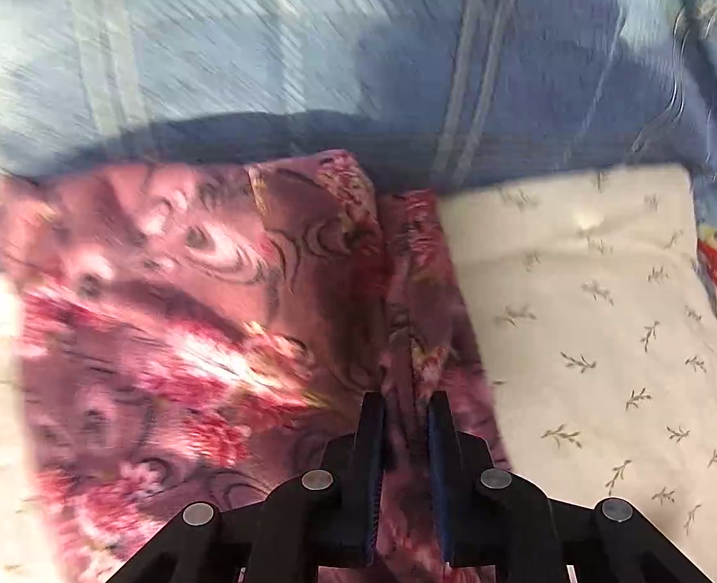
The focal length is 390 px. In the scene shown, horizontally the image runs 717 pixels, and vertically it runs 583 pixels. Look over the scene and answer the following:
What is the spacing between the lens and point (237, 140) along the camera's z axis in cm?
19.0

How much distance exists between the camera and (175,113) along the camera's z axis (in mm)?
165

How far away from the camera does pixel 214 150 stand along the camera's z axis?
189mm

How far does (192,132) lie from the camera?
0.177 m
